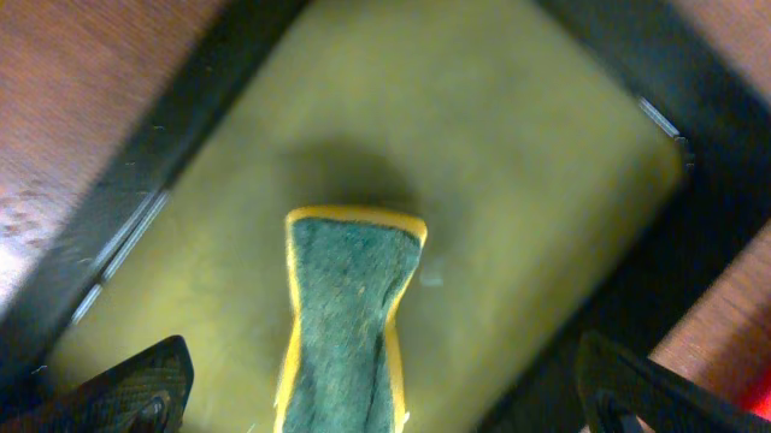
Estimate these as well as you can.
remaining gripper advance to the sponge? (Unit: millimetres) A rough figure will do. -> About 52 mm.
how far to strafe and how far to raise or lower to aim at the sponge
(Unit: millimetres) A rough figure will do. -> 11 mm left and 1 mm up.
